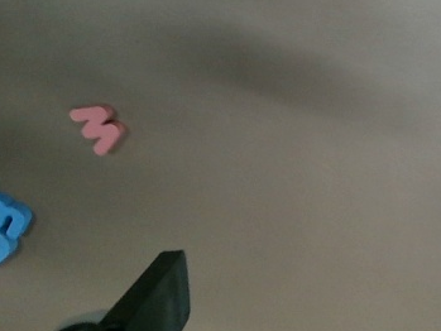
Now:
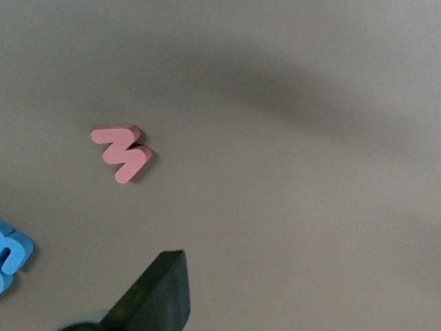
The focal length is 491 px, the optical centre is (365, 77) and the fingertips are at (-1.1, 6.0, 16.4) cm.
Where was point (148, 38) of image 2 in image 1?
[113, 28]
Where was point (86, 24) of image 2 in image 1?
[56, 18]
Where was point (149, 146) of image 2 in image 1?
[123, 121]
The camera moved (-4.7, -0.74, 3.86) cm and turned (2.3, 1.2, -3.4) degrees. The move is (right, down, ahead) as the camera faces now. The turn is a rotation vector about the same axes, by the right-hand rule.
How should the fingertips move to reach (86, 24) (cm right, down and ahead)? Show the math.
In image 1: (56, 18)
Lens distortion: small
With the camera's turn undone = (56, 18) rotated by (-2.3, -1.2, 3.4) degrees = (47, 19)
Disparity in x = 47 - 86 = -39 px
Pixels from centre = 47 - 365 = -318 px
Depth = (focal length × move right - pixels from centre × move ahead) / disparity = (491 × (-4.7) - (-318) × 3.86) / (-39) = (-2307.7 - (-1227.48)) / (-39) = -1080.22 / (-39) = 27.7 cm
Right of the camera ≈ -15.9 cm
Down from the camera ≈ -3.0 cm
From the fingertips = (right, down, depth) - fingertips = (-15.9, -3.0, 27.7) - (-1.1, 6.0, 16.4) = (-14.8, -9.0, 11.3) cm
Between the fingers? no
